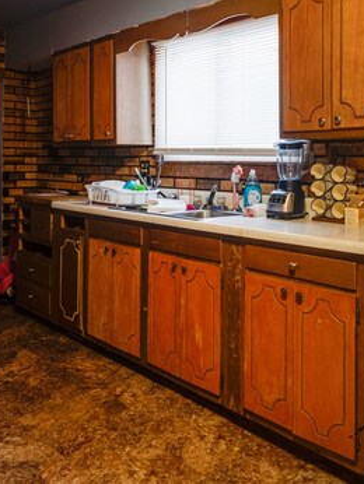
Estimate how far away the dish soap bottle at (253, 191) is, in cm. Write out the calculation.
Edges: (251, 168), (252, 206)
Actual size ≈ 20.7 cm
Apparent size = √((252 − 251)² + (206 − 168)²) = 38 px
Focal length ≈ 550 px
Distance = focal length × actual size / apparent size = 550 × 20.7 / 38 = 299.6 cm
